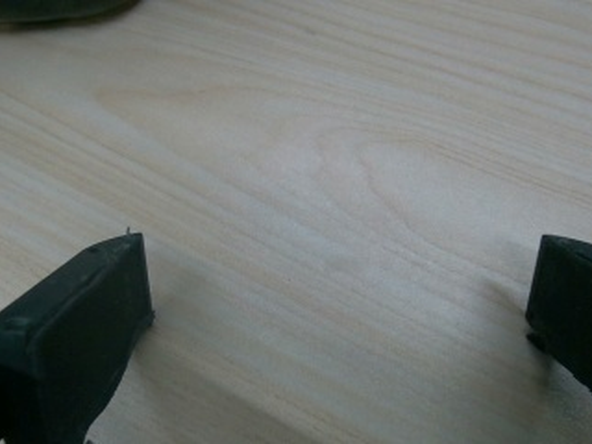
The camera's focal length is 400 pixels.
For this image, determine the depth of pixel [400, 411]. 8.7 centimeters
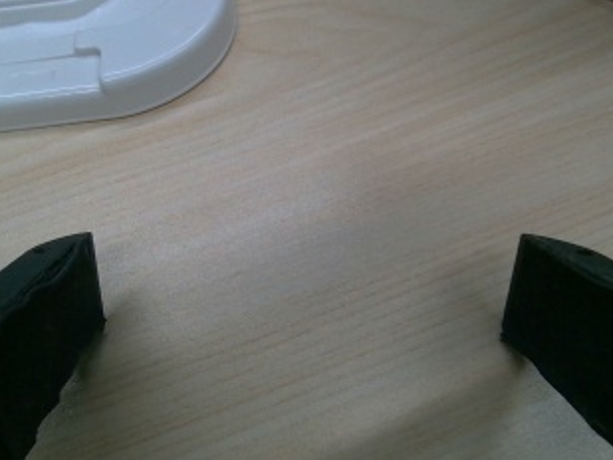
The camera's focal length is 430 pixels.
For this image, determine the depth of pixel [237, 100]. 13.0 centimeters
